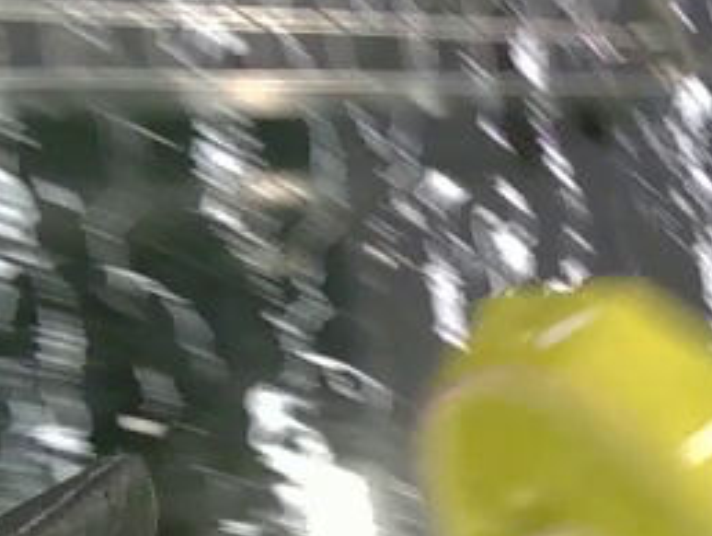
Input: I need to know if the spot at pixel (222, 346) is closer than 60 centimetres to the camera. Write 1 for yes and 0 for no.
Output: 1
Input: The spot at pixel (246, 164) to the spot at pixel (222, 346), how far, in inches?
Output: It comes to 3.3 inches.
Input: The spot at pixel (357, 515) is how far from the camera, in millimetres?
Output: I'd estimate 465 millimetres.
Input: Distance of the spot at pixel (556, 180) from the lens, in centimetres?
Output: 57.0 centimetres, roughly.
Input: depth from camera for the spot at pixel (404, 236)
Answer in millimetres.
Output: Depth: 513 millimetres.
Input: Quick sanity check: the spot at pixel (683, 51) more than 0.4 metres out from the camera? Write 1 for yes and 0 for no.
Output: 1
